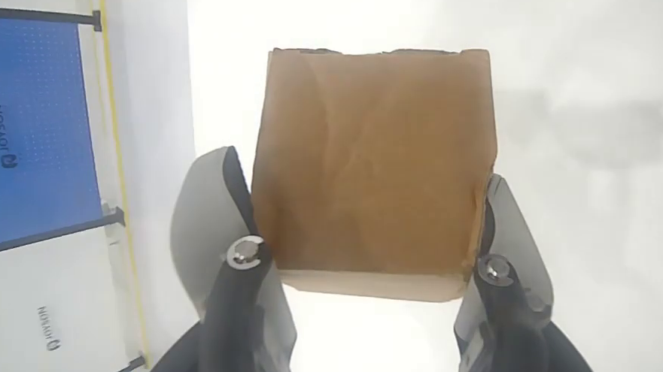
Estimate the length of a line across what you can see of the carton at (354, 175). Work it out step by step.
Physical size ≈ 8.0 cm
Endpoints: (252, 175), (490, 176)
Size in the image = √((490 − 252)² + (176 − 175)²) = 238 px
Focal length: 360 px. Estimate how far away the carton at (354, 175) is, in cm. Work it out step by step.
Depth = focal length × physical size / size in the image = 360 × 8.0 / 238 = 12.1 cm
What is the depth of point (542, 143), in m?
0.25
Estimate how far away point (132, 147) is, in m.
2.60
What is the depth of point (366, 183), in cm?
12.0
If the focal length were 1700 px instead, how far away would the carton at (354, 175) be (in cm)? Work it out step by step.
Depth = focal length × physical size / size in the image = 1700 × 8.0 / 238 = 57.1 cm
